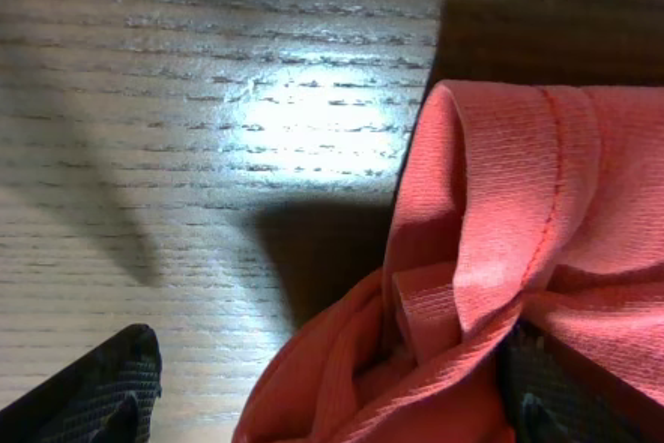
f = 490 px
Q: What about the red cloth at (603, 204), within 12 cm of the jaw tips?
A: yes
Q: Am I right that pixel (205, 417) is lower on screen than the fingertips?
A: yes
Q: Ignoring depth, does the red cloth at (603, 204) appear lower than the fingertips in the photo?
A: no
